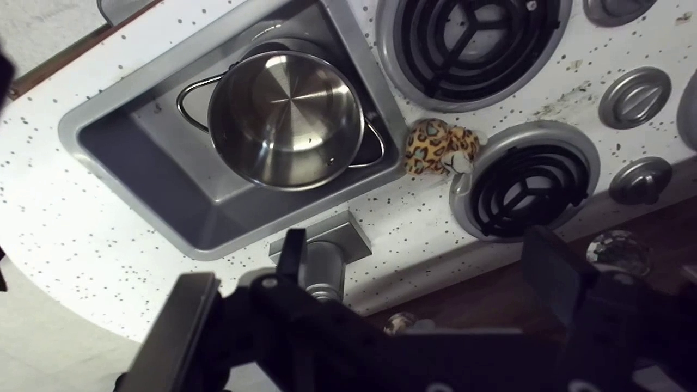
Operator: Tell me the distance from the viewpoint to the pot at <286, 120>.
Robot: 13.8 in
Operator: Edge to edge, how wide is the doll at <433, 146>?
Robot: 2.5 in
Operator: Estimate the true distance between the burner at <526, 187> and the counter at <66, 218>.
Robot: 17.0 in
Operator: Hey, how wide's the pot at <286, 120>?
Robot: 5.0 in
